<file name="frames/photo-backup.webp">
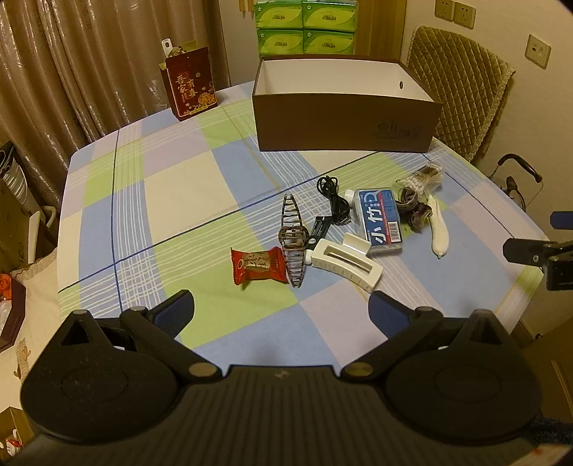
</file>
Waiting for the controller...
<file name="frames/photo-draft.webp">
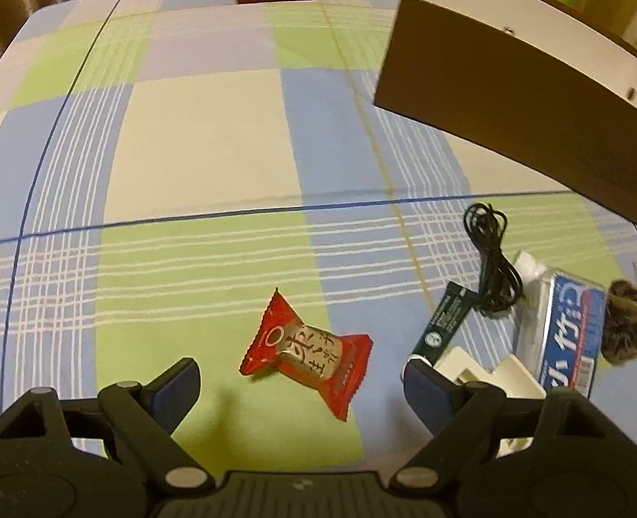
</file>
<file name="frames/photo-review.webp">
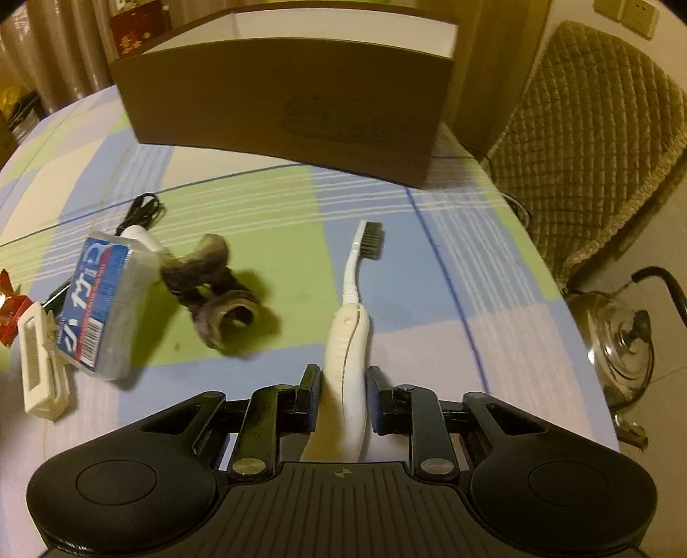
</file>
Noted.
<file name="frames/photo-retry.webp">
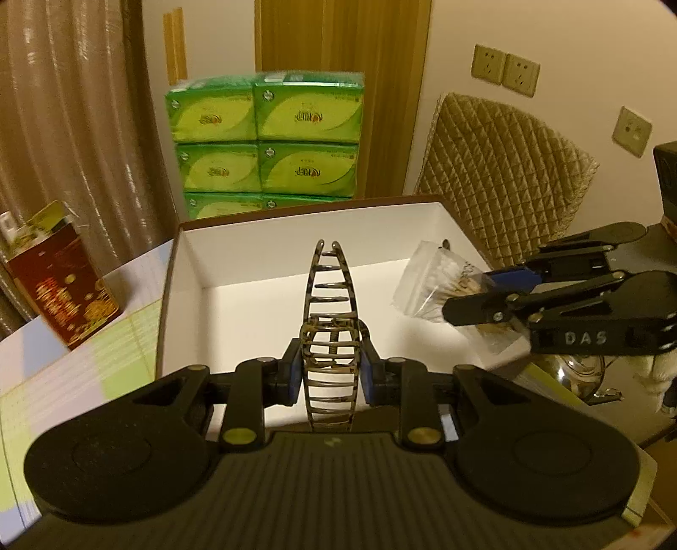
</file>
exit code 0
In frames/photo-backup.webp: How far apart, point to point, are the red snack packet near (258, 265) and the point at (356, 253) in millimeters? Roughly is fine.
119 mm
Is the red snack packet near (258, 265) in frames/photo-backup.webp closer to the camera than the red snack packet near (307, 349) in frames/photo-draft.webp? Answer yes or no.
no
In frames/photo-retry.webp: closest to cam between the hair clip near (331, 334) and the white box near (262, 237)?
the hair clip
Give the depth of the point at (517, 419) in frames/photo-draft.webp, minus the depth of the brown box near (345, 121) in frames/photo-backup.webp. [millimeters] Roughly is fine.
-349 mm
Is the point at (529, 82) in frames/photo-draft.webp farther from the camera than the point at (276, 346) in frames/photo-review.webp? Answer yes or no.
yes
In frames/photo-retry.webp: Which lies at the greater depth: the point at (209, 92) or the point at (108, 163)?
the point at (108, 163)
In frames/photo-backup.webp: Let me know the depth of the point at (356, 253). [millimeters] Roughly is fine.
317 mm
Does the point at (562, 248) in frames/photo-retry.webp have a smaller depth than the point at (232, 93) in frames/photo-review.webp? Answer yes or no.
yes
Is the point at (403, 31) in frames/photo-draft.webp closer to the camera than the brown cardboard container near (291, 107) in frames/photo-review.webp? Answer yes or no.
no
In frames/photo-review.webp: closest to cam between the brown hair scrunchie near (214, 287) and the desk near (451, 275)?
the brown hair scrunchie
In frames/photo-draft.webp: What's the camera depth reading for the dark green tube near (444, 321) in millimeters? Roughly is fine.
237 mm
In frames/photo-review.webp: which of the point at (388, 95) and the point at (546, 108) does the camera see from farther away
the point at (546, 108)
